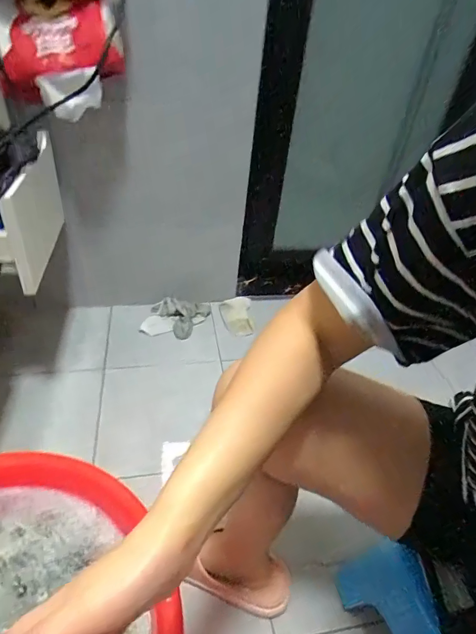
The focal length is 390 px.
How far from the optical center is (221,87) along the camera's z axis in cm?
98.3

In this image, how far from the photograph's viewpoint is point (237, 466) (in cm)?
29.3

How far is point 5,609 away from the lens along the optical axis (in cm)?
49.7

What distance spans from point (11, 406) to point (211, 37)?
0.942 m

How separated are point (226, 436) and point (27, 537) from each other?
0.451 metres

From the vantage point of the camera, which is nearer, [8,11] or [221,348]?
[8,11]

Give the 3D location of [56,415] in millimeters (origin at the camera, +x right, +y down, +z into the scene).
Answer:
(-442, 239, 951)

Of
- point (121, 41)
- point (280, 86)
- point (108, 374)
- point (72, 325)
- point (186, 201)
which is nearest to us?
point (121, 41)

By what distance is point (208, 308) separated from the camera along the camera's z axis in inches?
45.94

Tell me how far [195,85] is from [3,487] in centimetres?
91.3

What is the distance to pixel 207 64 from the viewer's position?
0.897 meters

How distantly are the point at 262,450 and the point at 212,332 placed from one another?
800 millimetres

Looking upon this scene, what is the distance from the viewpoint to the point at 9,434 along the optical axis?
901mm

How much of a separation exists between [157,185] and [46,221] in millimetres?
331

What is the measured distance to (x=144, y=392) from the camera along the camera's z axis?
3.124ft

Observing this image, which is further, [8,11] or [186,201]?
[186,201]

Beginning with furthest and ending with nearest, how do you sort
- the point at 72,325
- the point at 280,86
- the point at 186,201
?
the point at 186,201, the point at 72,325, the point at 280,86

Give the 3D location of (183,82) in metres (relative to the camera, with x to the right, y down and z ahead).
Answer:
(-0.124, -0.535, 0.889)

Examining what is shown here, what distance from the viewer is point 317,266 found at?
0.313m

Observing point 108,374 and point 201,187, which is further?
point 201,187

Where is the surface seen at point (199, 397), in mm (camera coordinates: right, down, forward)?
(-96, 199, 970)

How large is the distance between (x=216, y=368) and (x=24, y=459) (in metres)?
0.497

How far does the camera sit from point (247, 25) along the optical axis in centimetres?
99.4
